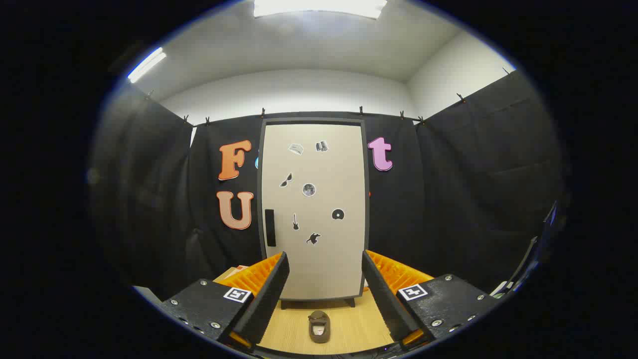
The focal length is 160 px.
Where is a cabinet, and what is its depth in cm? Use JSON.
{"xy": [313, 210], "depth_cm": 51.9}
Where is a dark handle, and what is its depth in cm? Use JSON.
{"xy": [270, 227], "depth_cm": 48.9}
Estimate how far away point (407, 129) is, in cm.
110.4
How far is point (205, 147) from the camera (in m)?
1.013
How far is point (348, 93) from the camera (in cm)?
142.2
